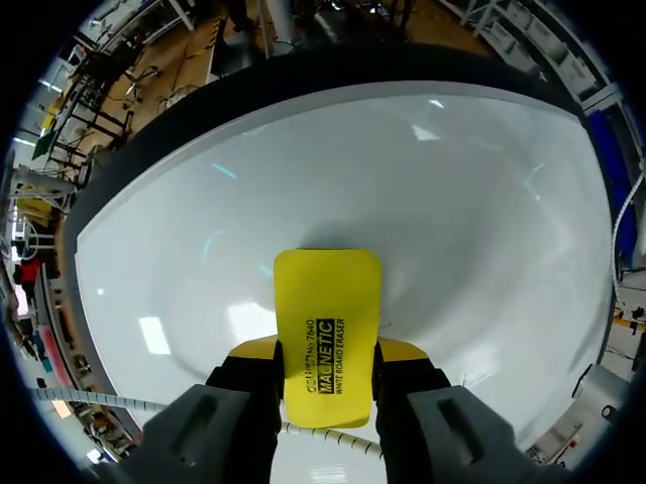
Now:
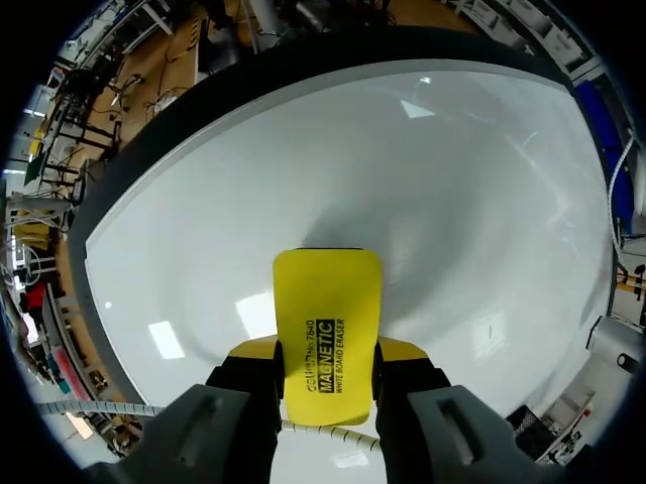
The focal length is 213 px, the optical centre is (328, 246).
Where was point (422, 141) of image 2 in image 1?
[429, 167]
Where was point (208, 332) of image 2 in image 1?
[195, 334]
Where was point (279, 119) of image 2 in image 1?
[285, 130]
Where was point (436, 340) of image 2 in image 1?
hidden
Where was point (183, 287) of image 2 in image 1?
[175, 288]
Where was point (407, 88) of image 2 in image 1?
[419, 109]
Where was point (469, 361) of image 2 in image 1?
hidden
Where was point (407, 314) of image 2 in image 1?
hidden
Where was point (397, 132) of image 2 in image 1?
[404, 155]
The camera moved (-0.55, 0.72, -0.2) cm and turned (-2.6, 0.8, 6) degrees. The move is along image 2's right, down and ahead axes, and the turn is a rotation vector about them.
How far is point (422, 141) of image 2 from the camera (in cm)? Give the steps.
Match in image 1: (429, 167)
Lens distortion: too large to triangulate
Depth ≈ 12.6 cm
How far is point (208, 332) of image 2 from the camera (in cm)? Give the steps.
Match in image 1: (195, 334)
Lens distortion: too large to triangulate
Depth ≈ 14.4 cm
